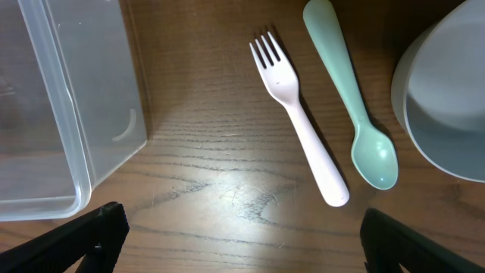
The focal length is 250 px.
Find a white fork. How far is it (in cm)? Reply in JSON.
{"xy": [298, 120], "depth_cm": 20.4}
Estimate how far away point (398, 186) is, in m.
0.21
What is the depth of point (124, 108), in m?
0.21
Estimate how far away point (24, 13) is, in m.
0.12
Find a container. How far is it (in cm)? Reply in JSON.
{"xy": [61, 98], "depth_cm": 12.7}
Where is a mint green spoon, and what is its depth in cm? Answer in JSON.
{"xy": [352, 98], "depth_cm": 19.2}
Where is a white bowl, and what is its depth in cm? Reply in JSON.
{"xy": [448, 98], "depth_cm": 18.8}
